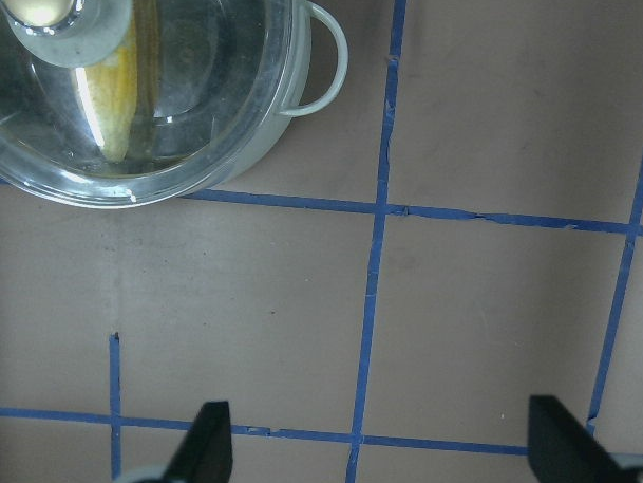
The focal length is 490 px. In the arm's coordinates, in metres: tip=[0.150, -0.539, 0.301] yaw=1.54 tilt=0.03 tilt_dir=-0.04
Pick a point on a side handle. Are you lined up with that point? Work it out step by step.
Side handle: pixel (324, 62)
Spot straight below the gripper: (353, 249)
Offset right in the image ≈ -0.023 m
Offset up in the image ≈ 0.166 m
Image right, in the arm's axes = (cos(yaw), sin(yaw)) = (cos(1.54), sin(1.54)) = (0.031, 1.000)
Image up, in the arm's axes = (-sin(yaw), cos(yaw)) = (-1.000, 0.031)
Move = offset right × image right + offset up × image up = -0.023 × (0.031, 1.000) + 0.166 × (-1.000, 0.031) = (-0.167, -0.018) m
Target = tip + move = (0.150, -0.539) + (-0.167, -0.018) = (-0.017, -0.557) m
Distance to move = √((-0.167)² + (-0.018)²) = 0.168 m
Lined up (within 0.02 m)? 0.168 ≥ 0.02, so no
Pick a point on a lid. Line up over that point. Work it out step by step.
Lid: pixel (200, 94)
Spot straight below the gripper: (353, 249)
Offset right in the image ≈ -0.118 m
Offset up in the image ≈ 0.134 m
Image right, in the arm's axes = (cos(yaw), sin(yaw)) = (cos(1.54), sin(1.54)) = (0.031, 1.000)
Image up, in the arm's axes = (-sin(yaw), cos(yaw)) = (-1.000, 0.031)
Move = offset right × image right + offset up × image up = -0.118 × (0.031, 1.000) + 0.134 × (-1.000, 0.031) = (-0.138, -0.114) m
Target = tip + move = (0.150, -0.539) + (-0.138, -0.114) = (0.012, -0.653) m
Distance to move = √((-0.138)² + (-0.114)²) = 0.179 m
Lined up to begin with (within 0.02 m)? 0.179 ≥ 0.02, so no
